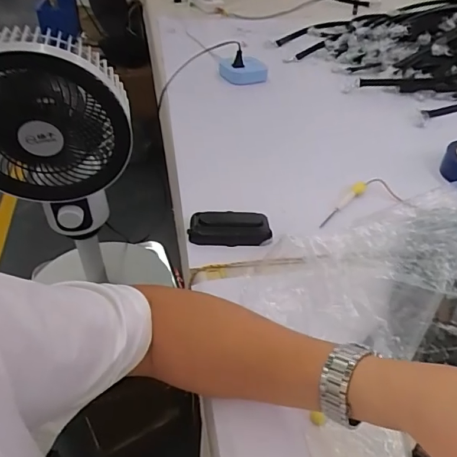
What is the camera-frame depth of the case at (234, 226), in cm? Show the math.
Edge pixels: (187, 230), (271, 230)
Actual span across the view ~ 11.2 cm
Span in pixels = 271 - 187 = 84 px
Focal length ~ 430 px
Distance from the camera = focal length * actual span / span in pixels = 430 * 11.2 / 84 = 57.3 cm
